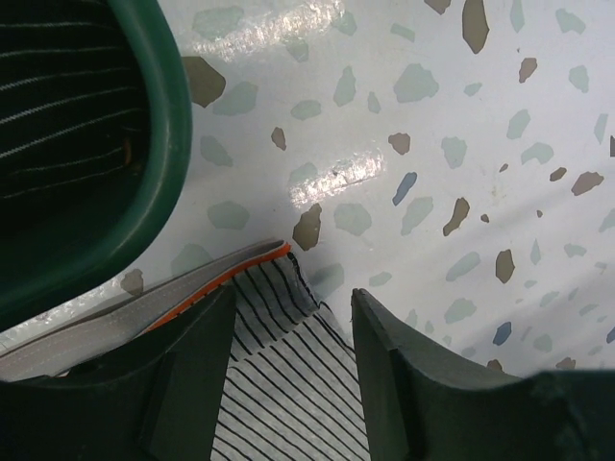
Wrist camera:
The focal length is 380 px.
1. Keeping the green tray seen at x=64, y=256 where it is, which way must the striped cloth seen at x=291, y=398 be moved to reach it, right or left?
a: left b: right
a
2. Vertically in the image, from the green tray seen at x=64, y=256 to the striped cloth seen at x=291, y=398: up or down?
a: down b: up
a
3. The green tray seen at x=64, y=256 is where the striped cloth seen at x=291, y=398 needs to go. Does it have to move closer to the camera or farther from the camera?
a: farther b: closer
b
